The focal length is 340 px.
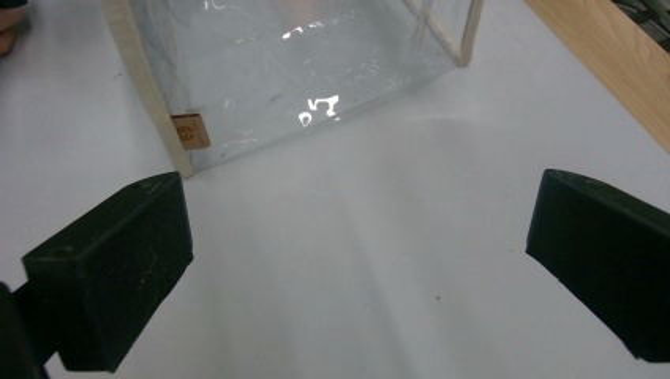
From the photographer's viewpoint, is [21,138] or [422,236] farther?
[21,138]

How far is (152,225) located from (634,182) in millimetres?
306

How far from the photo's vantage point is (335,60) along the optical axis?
0.294m

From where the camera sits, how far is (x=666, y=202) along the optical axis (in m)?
0.237

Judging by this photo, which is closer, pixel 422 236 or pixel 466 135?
pixel 422 236

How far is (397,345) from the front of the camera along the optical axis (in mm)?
206

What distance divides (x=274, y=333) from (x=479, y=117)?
0.217m

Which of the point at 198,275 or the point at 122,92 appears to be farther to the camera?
the point at 122,92

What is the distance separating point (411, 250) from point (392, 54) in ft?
0.560

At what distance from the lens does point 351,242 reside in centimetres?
23.1

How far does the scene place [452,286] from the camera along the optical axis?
0.219 m

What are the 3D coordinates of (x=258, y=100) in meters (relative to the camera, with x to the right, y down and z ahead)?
(-0.062, -0.072, 0.279)

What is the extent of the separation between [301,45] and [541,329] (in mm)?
280

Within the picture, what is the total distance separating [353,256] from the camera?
227mm

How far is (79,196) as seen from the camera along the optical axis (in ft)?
0.812

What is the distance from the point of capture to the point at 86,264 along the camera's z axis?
5.5 centimetres

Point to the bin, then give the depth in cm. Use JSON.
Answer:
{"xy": [293, 71], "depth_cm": 29.0}

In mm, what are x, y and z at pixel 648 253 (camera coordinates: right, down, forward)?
(57, 12, 62)

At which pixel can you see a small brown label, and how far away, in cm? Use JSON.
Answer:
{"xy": [190, 131], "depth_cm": 21.8}
